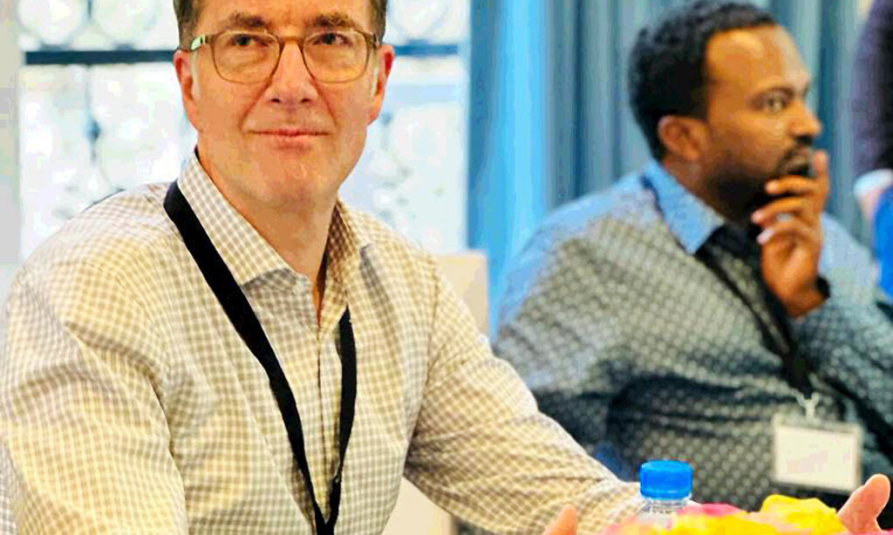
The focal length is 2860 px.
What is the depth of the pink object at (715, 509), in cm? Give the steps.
Opposite edges: (680, 511), (744, 511)
True size: about 4.1 cm
Size in the image = 744 - 680 = 64 px
Depth = focal length * true size / size in the image = 2860 * 4.1 / 64 = 183.2 cm
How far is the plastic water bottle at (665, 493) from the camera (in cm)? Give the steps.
Opposite edges: (665, 459), (665, 527)
True size: about 4.5 cm
Size in the image = 527 - 459 = 68 px
Depth = focal length * true size / size in the image = 2860 * 4.5 / 68 = 189.3 cm
